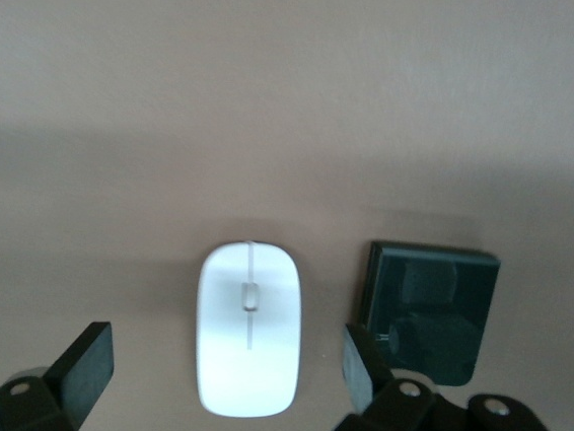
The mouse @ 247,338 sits 4.8 cm from the gripper's fingertips.
